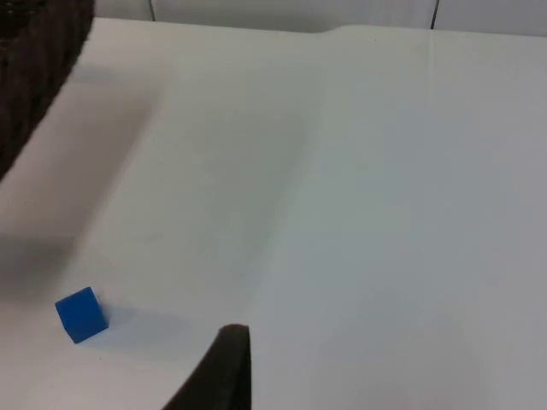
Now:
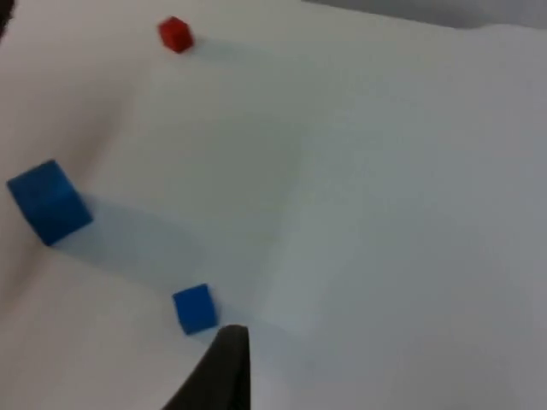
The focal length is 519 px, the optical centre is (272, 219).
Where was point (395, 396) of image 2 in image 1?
[290, 356]
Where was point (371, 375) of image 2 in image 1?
[266, 342]
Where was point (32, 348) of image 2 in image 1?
out of view
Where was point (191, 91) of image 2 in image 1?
[57, 121]
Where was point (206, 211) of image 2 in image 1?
[86, 227]
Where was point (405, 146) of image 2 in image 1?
[270, 141]
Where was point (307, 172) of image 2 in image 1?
[183, 177]
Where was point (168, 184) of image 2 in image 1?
[43, 208]
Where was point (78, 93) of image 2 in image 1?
out of view
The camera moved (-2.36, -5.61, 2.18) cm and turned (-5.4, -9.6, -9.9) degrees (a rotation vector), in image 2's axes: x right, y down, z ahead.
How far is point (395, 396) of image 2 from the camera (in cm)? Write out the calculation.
In image 1: (290, 356)
Lens distortion: small
Corrected for the turn = (290, 356) rotated by (5.4, 9.6, 9.9) degrees = (357, 315)
Shift in y = 315 − 396 = -81 px
Pixels from centre = 315 − 219 = 96 px
Depth = (focal length × move down − pixels from centre × move ahead) / shift = (519 × (-5.61) − 96 × 2.18) / (-81) = (-2911.59 − 209.28) / (-81) = -3120.87 / (-81) = 38.5 cm
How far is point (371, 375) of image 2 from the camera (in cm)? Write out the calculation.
In image 1: (266, 342)
Lens distortion: small
Corrected for the turn = (266, 342) rotated by (5.4, 9.6, 9.9) degrees = (336, 297)
Shift in y = 297 − 375 = -78 px
Pixels from centre = 297 − 219 = 78 px
Depth = (focal length × move down − pixels from centre × move ahead) / shift = (519 × (-5.61) − 78 × 2.18) / (-78) = (-2911.59 − 170.04) / (-78) = -3081.63 / (-78) = 39.5 cm
